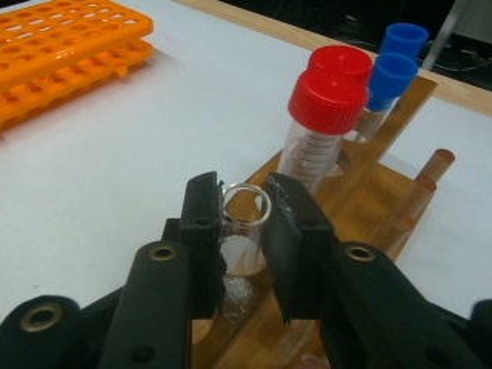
### Ignore everything else; how wide is the red cap seen at 329,96? (in mm)
20 mm or so.

### Identify whichever of the red cap seen at 329,96 and the blue cap seen at 395,68 lies farther from the camera.
The more distant is the blue cap.

